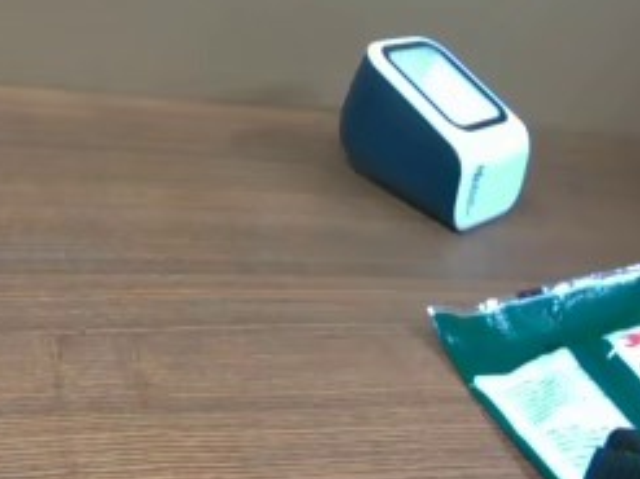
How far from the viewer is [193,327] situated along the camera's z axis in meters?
0.407

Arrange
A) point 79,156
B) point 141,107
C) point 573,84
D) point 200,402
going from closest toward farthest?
point 200,402, point 79,156, point 141,107, point 573,84

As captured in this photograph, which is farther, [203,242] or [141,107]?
[141,107]

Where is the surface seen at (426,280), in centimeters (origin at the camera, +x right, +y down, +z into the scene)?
(5.8, 2.3, 51.0)

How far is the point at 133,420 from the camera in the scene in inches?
13.50

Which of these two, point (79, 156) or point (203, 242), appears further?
point (79, 156)

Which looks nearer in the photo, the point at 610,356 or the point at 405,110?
the point at 610,356

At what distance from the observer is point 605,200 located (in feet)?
2.257

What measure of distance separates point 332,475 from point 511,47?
1.587ft

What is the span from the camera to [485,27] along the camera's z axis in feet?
2.343

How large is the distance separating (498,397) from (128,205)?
8.76 inches

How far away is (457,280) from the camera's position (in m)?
0.520

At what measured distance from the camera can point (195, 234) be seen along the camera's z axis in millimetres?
478

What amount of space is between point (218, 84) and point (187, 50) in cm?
4.1

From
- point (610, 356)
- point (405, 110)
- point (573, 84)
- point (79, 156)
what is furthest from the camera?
point (573, 84)

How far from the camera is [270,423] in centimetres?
36.9

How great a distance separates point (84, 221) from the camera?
18.00 inches

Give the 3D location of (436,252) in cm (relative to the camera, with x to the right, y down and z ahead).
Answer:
(6.8, 0.7, 54.1)

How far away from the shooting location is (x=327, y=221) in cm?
53.8

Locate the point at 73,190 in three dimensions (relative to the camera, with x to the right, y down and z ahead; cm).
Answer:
(-14.5, -2.9, 48.0)

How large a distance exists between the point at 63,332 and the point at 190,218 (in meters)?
0.137
